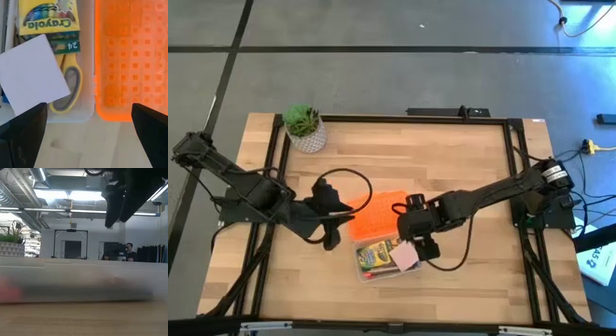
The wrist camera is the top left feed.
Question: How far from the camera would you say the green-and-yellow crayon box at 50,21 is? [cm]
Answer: approximately 17 cm

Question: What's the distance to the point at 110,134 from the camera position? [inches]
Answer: approximately 9 in

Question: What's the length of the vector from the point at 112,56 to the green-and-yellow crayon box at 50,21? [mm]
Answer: approximately 102 mm

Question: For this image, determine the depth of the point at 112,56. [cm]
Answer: approximately 23 cm

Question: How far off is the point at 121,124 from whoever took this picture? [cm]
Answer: approximately 23 cm

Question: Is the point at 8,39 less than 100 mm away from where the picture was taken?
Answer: no

